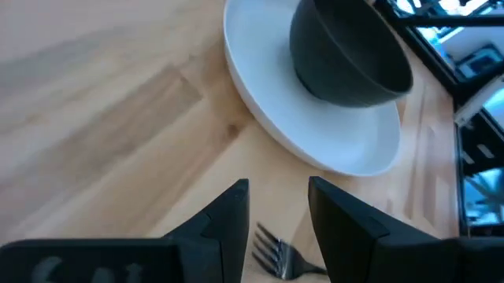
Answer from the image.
> Which way and how far, horizontally and vertically, to line the fingers up with the bowl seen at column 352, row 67, in cm? Number only. Positive means right and down.
+7.1, -4.3
> What is the current distance between the fingertips and the fork, in cm? Number only.
11.3
> How far must I push the gripper forward so the fingertips line up with the bowl, in cm? Number only.
12.5
